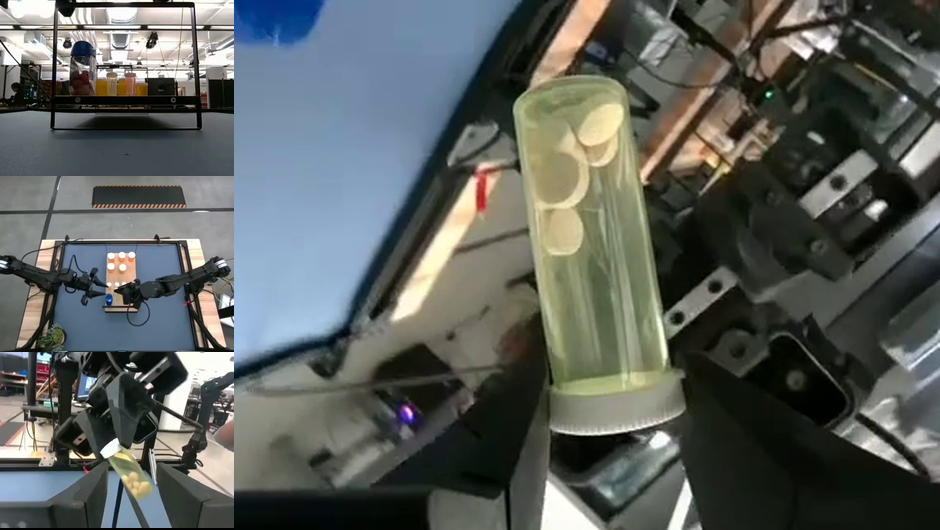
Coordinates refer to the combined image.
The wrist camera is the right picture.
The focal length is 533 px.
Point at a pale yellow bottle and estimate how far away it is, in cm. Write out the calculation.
Location: (594, 245)
Edges: (578, 76), (619, 433)
Apparent size = √((619 - 578)² + (433 - 76)²) = 359 px
Actual size ≈ 6.8 cm
Distance = focal length × actual size / apparent size = 533 × 6.8 / 359 = 10.1 cm
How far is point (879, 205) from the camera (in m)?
0.199
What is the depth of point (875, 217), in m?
0.199
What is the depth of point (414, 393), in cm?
360.5
